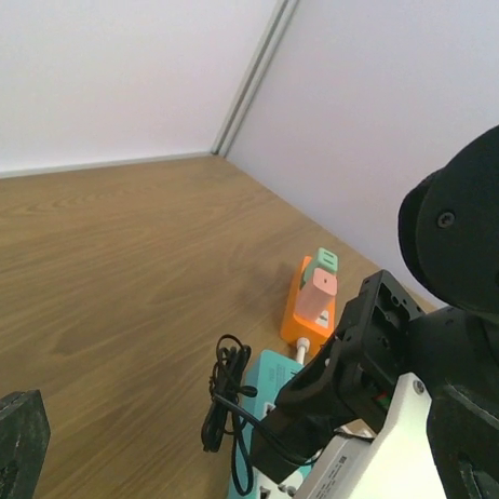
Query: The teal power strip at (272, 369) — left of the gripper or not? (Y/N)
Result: N.
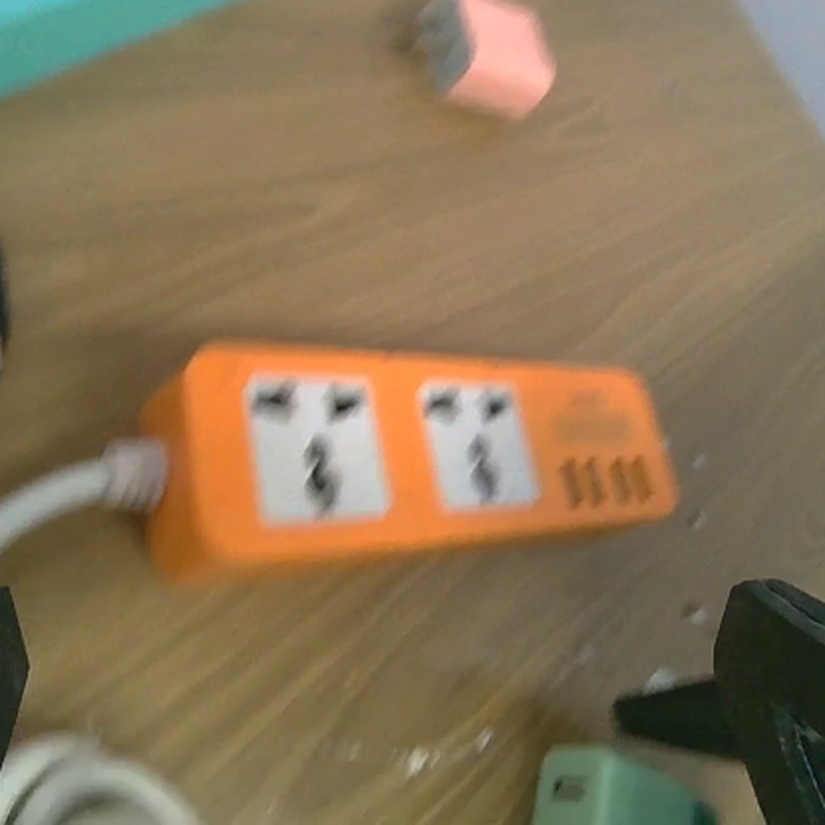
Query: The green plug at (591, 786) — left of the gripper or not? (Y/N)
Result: N.
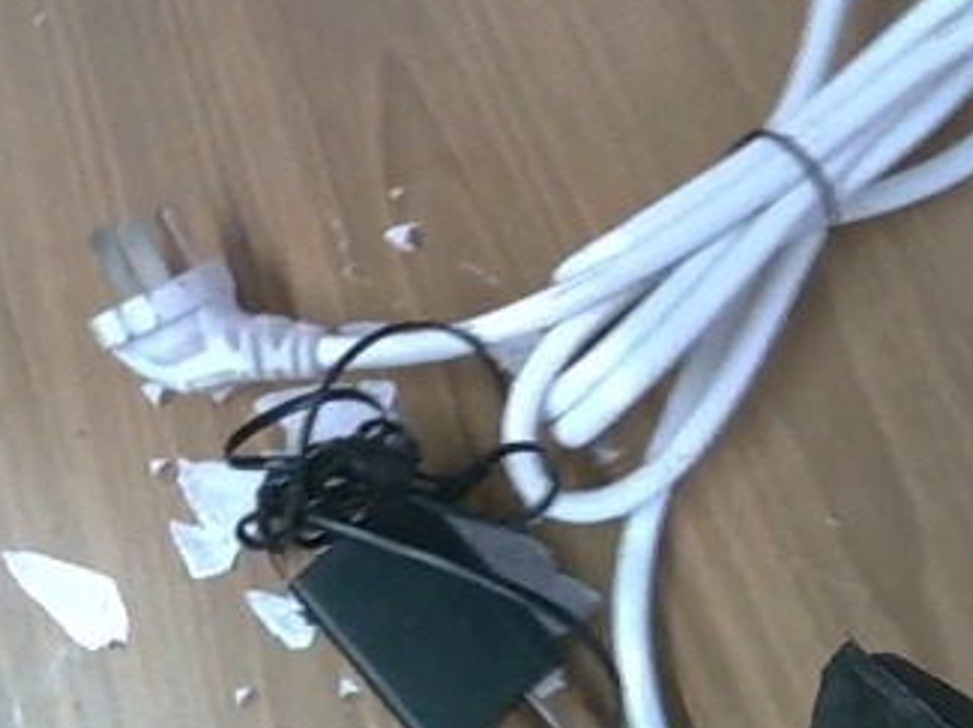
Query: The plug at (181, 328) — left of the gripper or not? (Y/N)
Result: Y.
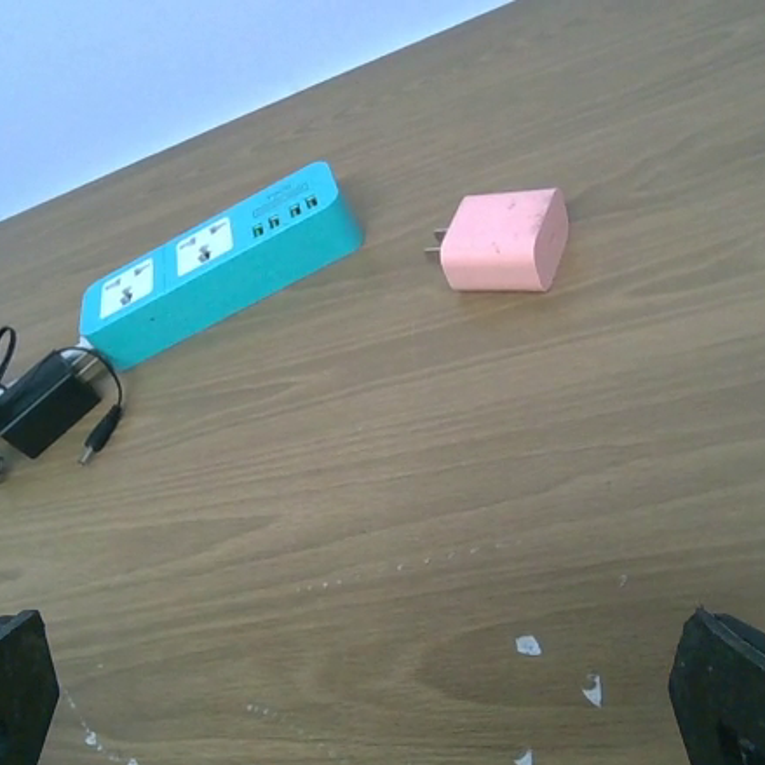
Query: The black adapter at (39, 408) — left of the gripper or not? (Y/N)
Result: Y.
